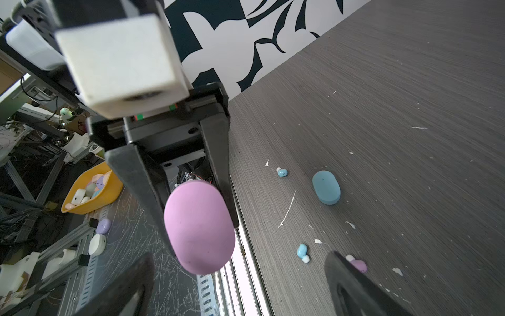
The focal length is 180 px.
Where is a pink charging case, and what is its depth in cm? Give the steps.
Position in the image: (199, 227)
Edges: (182, 183), (217, 270)
Span in pixels = √((217 - 182)² + (270 - 183)²) = 94 px
Real span ≈ 5.8 cm
Depth = focal length × real span / span in pixels = 180 × 5.8 / 94 = 11.1 cm
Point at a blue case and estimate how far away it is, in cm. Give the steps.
Position in the image: (326, 187)
Edges: (315, 193), (337, 182)
Span in pixels = √((337 - 315)² + (193 - 182)²) = 25 px
Real span ≈ 4.2 cm
Depth = focal length × real span / span in pixels = 180 × 4.2 / 25 = 30.2 cm
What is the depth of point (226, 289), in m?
0.333
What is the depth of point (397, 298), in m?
0.234
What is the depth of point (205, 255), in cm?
11.2
